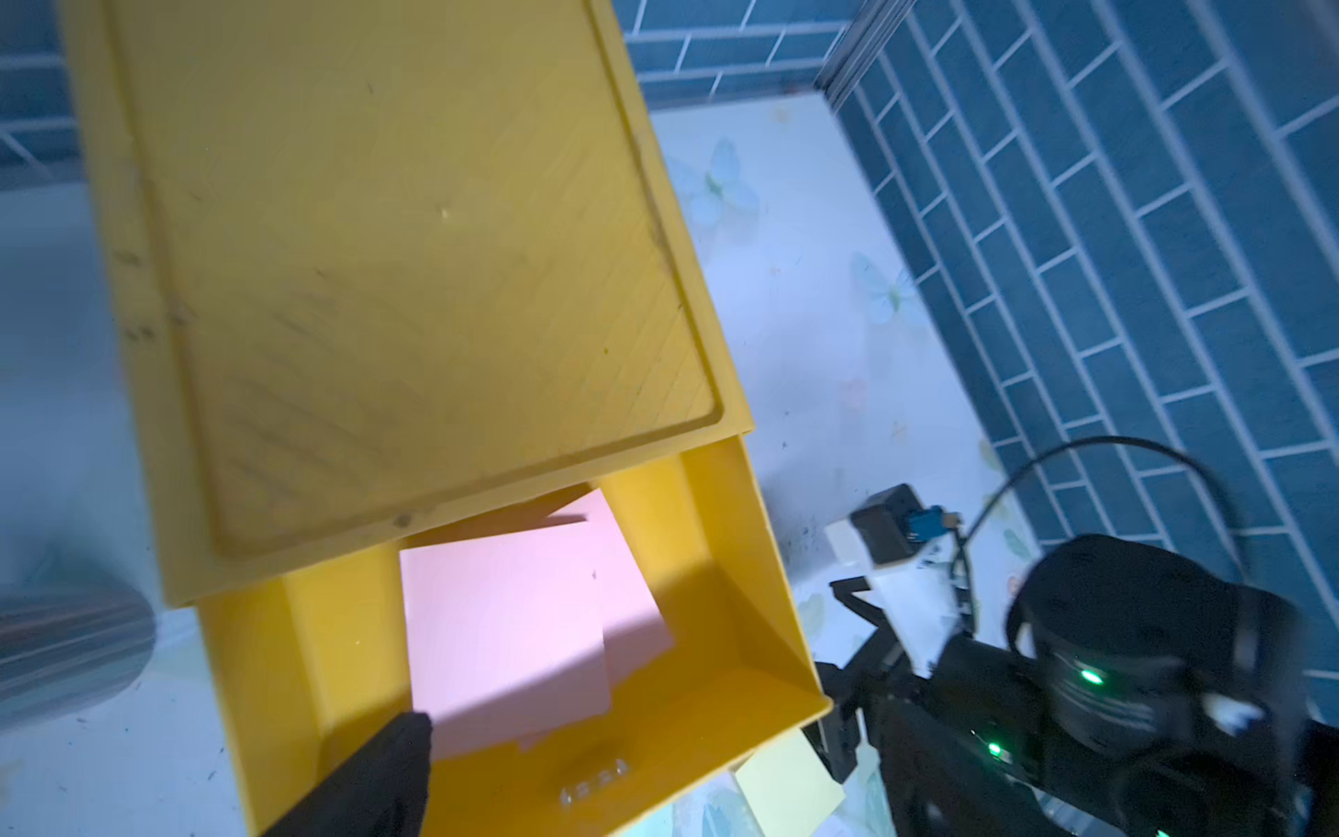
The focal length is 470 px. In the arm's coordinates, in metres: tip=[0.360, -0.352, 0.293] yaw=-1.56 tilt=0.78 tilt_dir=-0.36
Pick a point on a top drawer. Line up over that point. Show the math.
Top drawer: at (754, 566)
Going straight down, the gripper lands at: (566, 644)
Offset right in the image ≈ 0.076 m
Offset up in the image ≈ 0.029 m
Image right, in the arm's axes = (cos(yaw), sin(yaw)) = (cos(-1.56), sin(-1.56)) = (0.011, -1.000)
Image up, in the arm's axes = (-sin(yaw), cos(yaw)) = (1.000, 0.011)
Move = offset right × image right + offset up × image up = 0.076 × (0.011, -1.000) + 0.029 × (1.000, 0.011) = (0.030, -0.076) m
New position = tip + move = (0.360, -0.352) + (0.030, -0.076) = (0.390, -0.428) m
Length of the move = √(0.030² + (-0.076)²) = 0.082 m
Lined up to begin with (within 0.02 m)? 0.082 ≥ 0.02, so no
